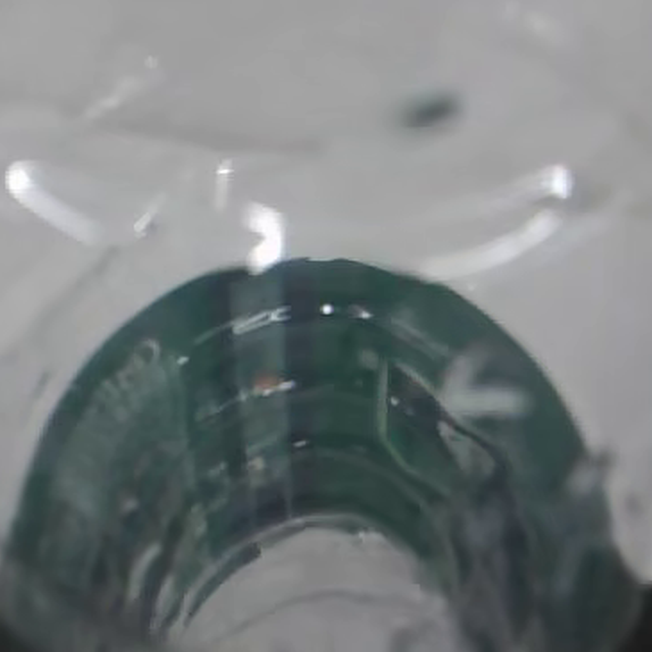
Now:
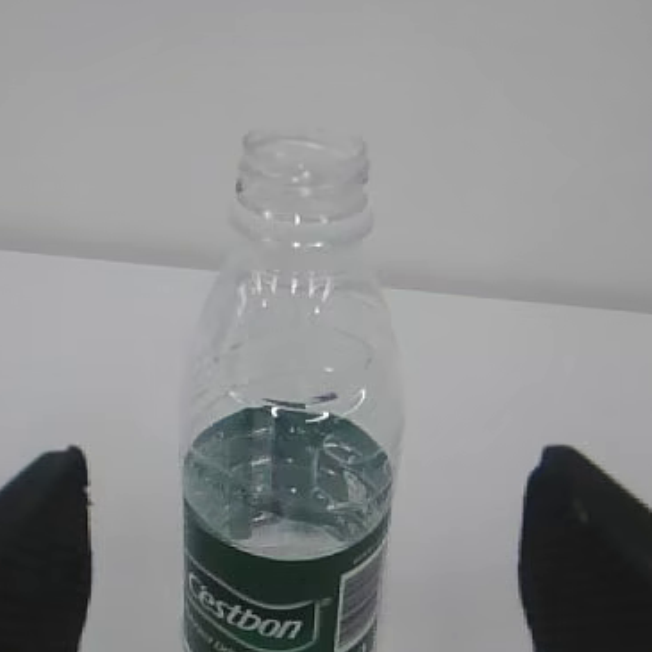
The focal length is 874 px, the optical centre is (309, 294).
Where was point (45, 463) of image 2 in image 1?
on the gripper
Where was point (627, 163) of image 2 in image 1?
out of view
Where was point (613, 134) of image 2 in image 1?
out of view
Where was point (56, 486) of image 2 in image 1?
on the gripper
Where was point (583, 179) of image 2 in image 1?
out of view
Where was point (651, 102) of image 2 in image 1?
out of view
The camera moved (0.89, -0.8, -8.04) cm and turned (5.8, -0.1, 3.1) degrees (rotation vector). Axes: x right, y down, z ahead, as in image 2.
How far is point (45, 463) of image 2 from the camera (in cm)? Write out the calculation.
In image 1: it moves with the camera, so can't triangulate
Estimated depth: about 11.2 cm
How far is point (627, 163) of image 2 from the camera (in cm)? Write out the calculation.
In image 1: out of view, so can't triangulate
Estimated depth: about 46.6 cm
